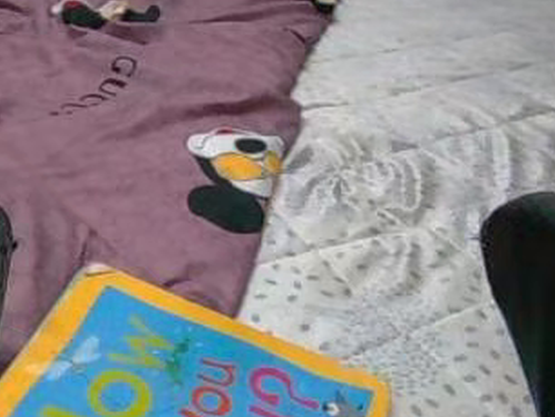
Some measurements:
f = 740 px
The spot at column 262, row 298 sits 49 centimeters from the camera.
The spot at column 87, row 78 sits 66 centimeters from the camera.
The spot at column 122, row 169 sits 54 centimeters from the camera.
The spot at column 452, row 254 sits 56 centimeters from the camera.
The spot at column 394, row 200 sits 61 centimeters from the camera.
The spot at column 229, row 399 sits 39 centimeters from the camera.
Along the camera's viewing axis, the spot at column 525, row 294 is 10 centimeters out.
